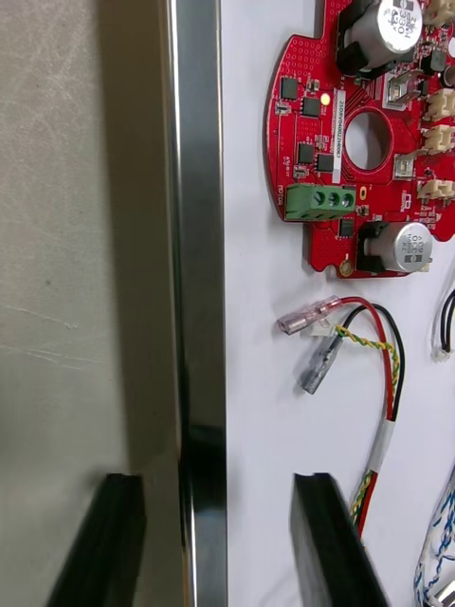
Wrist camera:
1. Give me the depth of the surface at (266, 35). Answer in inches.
About 4.3 inches.
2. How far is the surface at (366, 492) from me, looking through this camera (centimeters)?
About 16.6 centimeters.
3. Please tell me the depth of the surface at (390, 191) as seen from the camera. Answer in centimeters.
About 13.2 centimeters.
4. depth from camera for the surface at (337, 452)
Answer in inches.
About 6.2 inches.
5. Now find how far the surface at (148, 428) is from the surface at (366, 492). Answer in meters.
About 0.113 meters.
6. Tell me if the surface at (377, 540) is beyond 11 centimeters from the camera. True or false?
True.
